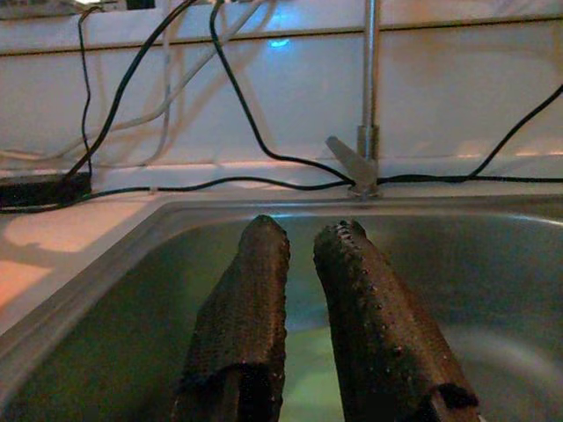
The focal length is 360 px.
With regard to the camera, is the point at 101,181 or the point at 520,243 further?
the point at 101,181

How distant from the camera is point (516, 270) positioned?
0.381 m

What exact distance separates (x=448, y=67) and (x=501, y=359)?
347 millimetres

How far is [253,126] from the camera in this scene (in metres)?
0.401

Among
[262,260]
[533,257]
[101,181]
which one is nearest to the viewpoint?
[262,260]

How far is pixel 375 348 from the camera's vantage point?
0.200ft

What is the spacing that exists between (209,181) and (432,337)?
462 millimetres

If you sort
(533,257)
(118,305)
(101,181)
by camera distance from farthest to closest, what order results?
(101,181), (533,257), (118,305)

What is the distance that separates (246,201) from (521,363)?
1.182 feet

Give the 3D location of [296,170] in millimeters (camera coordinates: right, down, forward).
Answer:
(19, -48, 481)

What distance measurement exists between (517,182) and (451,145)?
3.73 inches

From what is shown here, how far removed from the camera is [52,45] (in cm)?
44.6

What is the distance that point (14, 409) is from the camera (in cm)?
18.8

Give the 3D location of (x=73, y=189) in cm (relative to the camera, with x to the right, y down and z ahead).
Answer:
(-28.7, -2.3, 48.3)

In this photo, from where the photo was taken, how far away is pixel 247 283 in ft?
0.227

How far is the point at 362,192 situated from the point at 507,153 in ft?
0.666

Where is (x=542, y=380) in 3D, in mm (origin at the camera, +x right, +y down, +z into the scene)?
(273, 183, 369)

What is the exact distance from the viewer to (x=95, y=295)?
27.4cm

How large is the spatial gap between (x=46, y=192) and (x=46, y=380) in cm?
34.2

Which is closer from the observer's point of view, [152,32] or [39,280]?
[39,280]

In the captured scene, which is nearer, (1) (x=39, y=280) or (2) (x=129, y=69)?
(1) (x=39, y=280)

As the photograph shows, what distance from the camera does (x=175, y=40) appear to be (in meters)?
0.426

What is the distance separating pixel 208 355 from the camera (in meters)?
0.059
